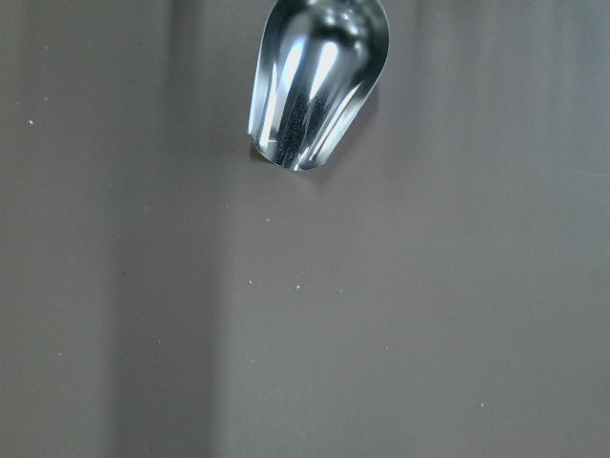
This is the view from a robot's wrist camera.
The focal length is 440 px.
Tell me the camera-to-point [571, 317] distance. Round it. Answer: 0.38 m.
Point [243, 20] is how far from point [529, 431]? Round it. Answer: 0.43 m.
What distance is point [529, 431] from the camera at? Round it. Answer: 0.38 m.
